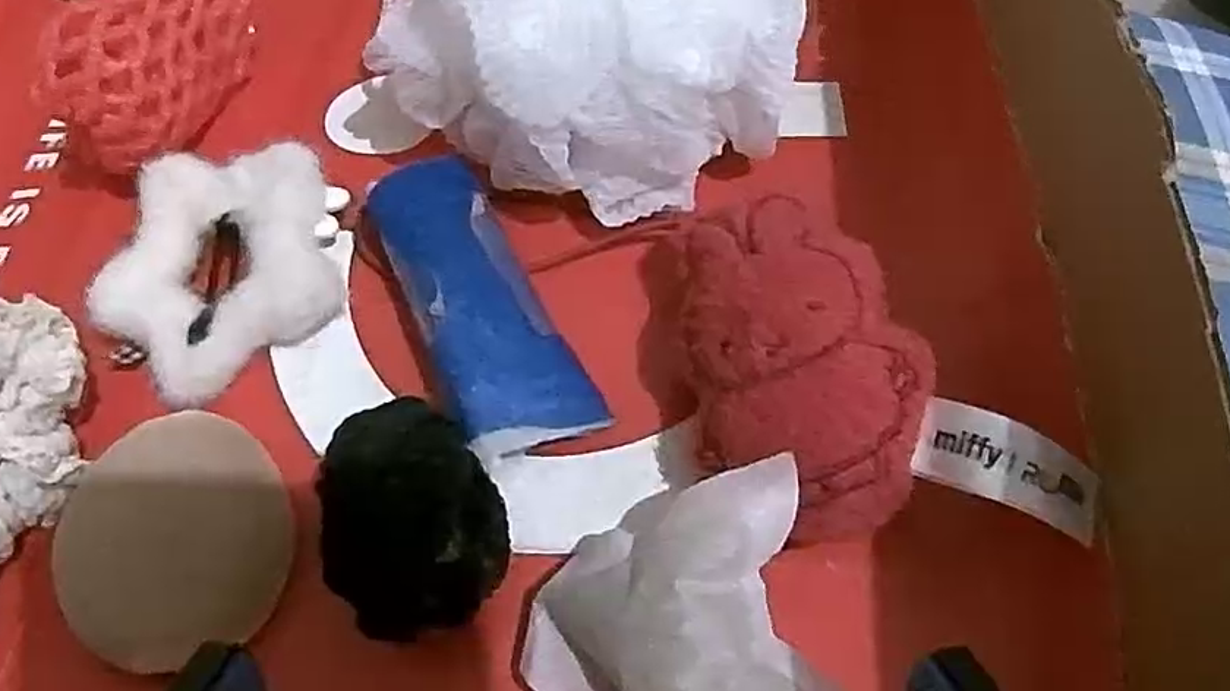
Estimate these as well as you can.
Input: If you measured both the red rabbit cloth at (794, 355) and the black pompom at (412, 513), which would turn out narrower?
Output: black pompom
Input: Which 3D move takes the black pompom at (412, 513) to the blue roll at (517, 387), stated as camera left/right, up/down and forward/back distances? Measure in cm. Use signs: + is left and down and forward.
Output: [-1.5, -2.1, 2.6]
Input: The blue roll is the destination. Which way should the red rabbit cloth at (794, 355) be pushed: left or right?
Output: left
Input: Which vertical direction in the frame gets the black pompom over to the red rabbit cloth at (794, 355)?
Output: up
Input: In the robot's view, is the blue roll narrower than 6 cm? (Y/N)
Output: Y
